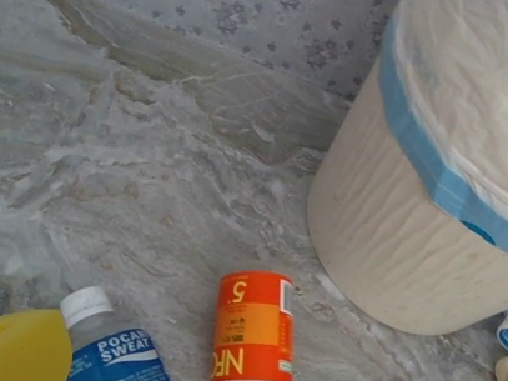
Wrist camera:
<question>The blue-labelled bottle at (x=111, y=377): how do the jaws need to move on all three axes to get there?</question>
<answer>Left 11.8 cm, down 17.5 cm and forward 13.5 cm.</answer>
<question>Tell me how much farther the gripper must advance to line up with the orange-labelled bottle at (x=252, y=336).</question>
<answer>18.2 cm.</answer>
<question>Side of the orange-labelled bottle at (x=252, y=336) with respect to the end effector: left or right?</question>
<answer>Left.</answer>
